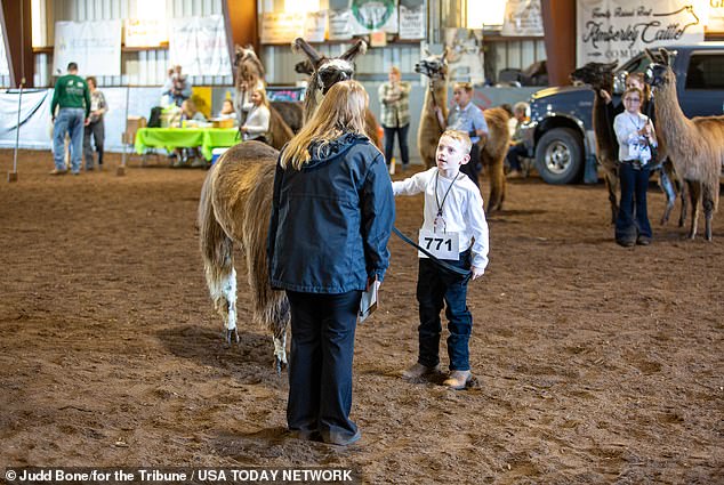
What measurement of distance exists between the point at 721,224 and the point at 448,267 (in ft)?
26.6

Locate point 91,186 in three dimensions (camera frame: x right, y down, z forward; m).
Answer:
(-4.57, -0.95, 16.47)

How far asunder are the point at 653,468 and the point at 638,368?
5.54 feet

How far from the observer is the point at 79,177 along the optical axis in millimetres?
18281

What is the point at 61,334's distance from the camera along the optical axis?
6.42m

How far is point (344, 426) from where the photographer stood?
438 centimetres

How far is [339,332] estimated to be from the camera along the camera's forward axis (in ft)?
14.2

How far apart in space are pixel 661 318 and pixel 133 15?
23727mm

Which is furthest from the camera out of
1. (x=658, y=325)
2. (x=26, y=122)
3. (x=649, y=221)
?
(x=26, y=122)

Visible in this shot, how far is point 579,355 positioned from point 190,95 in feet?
60.7

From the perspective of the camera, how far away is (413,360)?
589 centimetres

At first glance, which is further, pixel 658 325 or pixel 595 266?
pixel 595 266

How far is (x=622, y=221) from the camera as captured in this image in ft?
34.2

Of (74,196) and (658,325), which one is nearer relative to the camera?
(658,325)

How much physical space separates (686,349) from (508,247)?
4312 mm

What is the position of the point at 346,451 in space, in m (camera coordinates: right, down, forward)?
(-0.07, 0.92, 4.29)

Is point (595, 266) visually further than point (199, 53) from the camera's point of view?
No

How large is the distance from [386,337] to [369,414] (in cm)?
166

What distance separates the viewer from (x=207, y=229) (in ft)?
20.6

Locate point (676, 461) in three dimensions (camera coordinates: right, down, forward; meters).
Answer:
(1.36, 0.95, 4.20)

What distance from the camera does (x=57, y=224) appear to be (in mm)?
11773

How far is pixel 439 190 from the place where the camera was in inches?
205

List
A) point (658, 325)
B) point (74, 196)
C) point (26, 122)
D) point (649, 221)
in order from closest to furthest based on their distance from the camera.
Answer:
1. point (658, 325)
2. point (649, 221)
3. point (74, 196)
4. point (26, 122)
